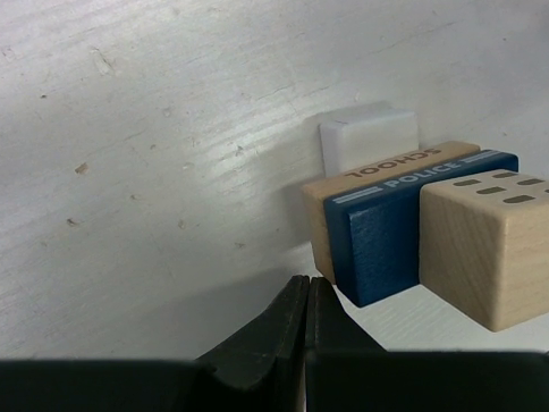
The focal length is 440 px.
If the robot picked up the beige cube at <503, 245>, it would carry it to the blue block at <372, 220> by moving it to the left in the frame.
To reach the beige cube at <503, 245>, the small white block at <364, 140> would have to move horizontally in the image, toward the right.
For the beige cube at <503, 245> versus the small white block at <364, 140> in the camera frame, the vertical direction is down.
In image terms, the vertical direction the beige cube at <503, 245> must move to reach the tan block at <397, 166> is up.
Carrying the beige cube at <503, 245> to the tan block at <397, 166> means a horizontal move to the left in the frame.
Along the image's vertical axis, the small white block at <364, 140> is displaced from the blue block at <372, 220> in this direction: up.
